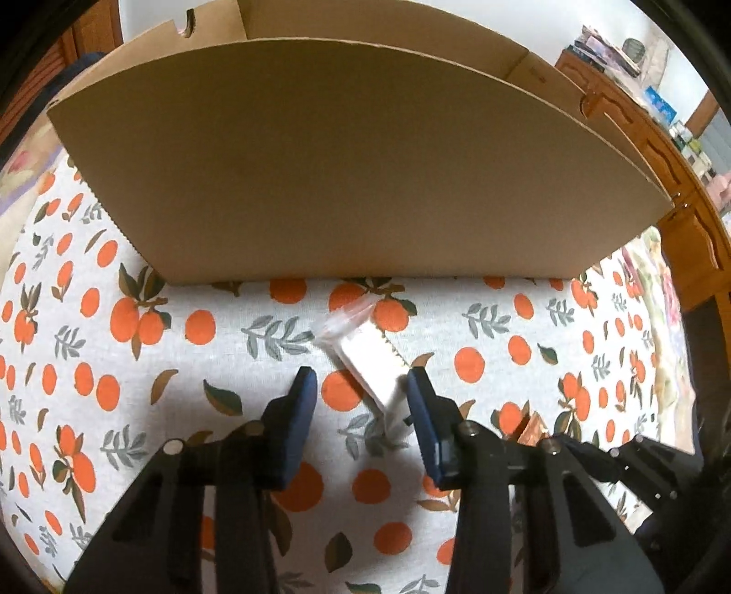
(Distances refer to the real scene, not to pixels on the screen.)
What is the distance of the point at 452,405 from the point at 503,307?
0.107 meters

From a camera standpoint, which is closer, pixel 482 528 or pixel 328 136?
pixel 482 528

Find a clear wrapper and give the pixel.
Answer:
(370,360)

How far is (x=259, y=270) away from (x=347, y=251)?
0.046 m

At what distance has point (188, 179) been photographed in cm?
6.7

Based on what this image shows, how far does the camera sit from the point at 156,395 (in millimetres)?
111

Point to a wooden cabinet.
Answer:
[653, 151]

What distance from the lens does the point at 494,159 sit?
0.073m

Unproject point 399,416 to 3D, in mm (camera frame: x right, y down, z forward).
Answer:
(18, 56, 131)

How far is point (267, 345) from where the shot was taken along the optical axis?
0.444 feet

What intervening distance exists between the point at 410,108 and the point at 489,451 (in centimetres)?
9.2

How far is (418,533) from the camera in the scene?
0.360ft

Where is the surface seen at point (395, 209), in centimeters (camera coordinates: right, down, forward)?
(1.2, -3.4, 9.8)

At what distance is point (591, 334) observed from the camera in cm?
18.5

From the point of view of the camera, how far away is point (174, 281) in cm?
13.0

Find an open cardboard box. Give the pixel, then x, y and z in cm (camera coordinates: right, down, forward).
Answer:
[346, 182], at (-0.5, -3.8, 8.2)

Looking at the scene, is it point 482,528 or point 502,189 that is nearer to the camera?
point 482,528

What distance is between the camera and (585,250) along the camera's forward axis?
144 millimetres

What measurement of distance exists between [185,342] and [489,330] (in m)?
0.177

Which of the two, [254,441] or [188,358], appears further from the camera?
[188,358]
